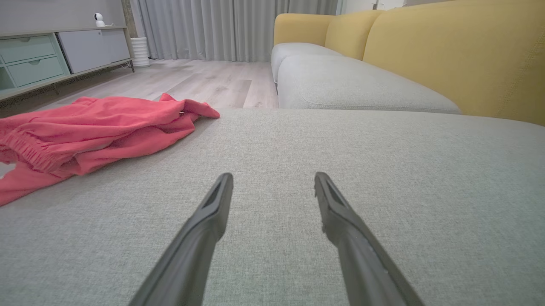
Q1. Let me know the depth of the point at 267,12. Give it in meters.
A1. 3.152 m

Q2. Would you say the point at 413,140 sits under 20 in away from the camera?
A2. Yes

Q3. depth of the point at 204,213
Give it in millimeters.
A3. 79 mm

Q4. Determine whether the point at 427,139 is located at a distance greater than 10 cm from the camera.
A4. Yes

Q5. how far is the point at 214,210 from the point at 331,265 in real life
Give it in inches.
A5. 4.9 in

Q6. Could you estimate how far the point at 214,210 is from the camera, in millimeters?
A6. 81 mm

